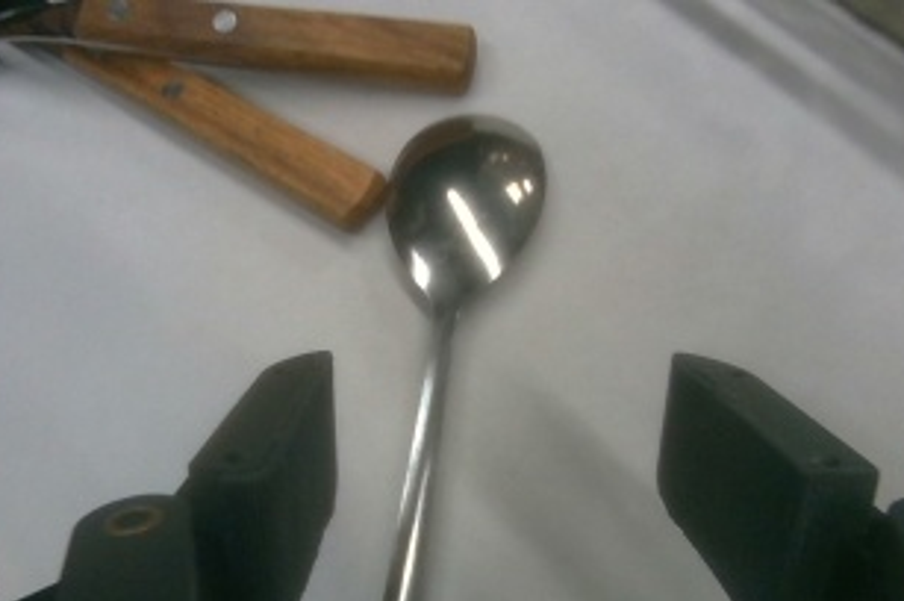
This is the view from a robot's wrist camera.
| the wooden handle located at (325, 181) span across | 14 mm |
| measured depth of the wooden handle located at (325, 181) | 148 mm |
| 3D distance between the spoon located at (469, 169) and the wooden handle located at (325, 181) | 34 mm |
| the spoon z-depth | 152 mm |
